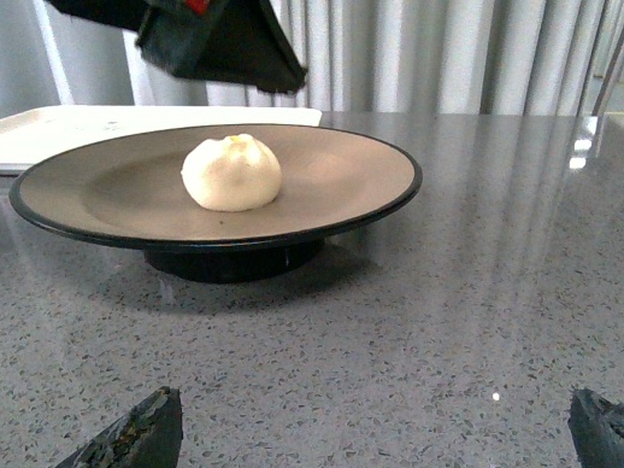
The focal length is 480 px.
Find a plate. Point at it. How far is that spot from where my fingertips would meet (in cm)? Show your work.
Where the fingertips would meet: at (364, 403), depth: about 10.0 cm
Plate: at (116, 192), depth: about 29.5 cm
Ahead = object depth - fingertip depth = 29.5 - 10.0 = 19.5 cm
Right of the fingertips: about -13.8 cm
Down from the fingertips: about -8.6 cm
Straight-line distance = sqrt(ahead^2 + right^2 + down^2) = sqrt(19.5^2 + (-13.8)^2 + (-8.6)^2) = 25.4 cm
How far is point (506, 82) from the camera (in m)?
0.665
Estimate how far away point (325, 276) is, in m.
0.264
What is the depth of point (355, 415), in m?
0.172
